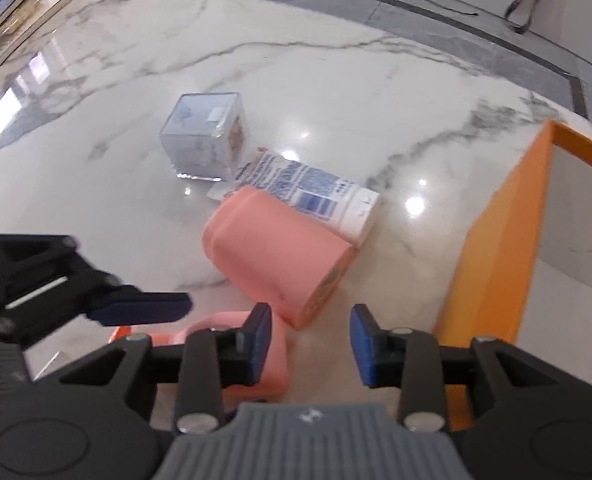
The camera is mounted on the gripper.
the spot at pixel (5, 189) z distance from camera (mm): 278
the spot at pixel (81, 280) z distance from camera (mm): 144
the spot at pixel (3, 98) z distance from camera (mm): 337
the spot at pixel (389, 169) z distance from camera (mm): 293
the spot at pixel (537, 20) z distance from camera (mm): 1108
the spot at pixel (399, 55) z distance from camera (mm): 365
the spot at pixel (345, 195) depth from viewpoint (mm): 245
